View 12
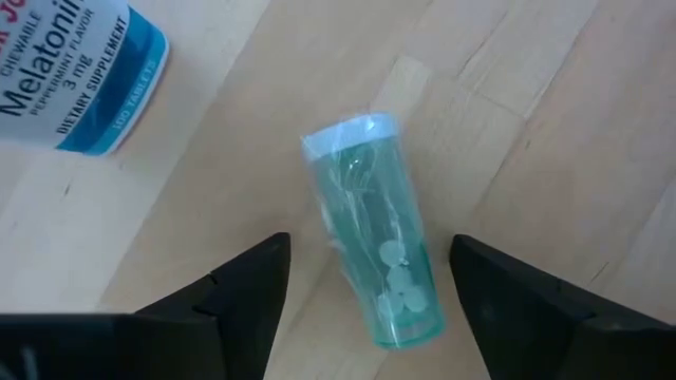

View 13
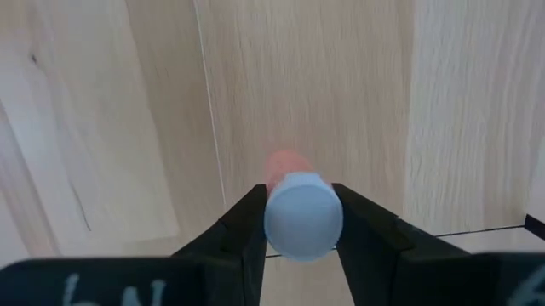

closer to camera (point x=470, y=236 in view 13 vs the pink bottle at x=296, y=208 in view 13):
the pink bottle at x=296, y=208 in view 13
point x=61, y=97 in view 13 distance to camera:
18.5 centimetres
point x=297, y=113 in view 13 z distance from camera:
15.2 centimetres
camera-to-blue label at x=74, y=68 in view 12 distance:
8.4 centimetres
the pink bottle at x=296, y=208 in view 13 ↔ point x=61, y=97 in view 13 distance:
18.6 centimetres
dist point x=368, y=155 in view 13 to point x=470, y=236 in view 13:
9.7 centimetres
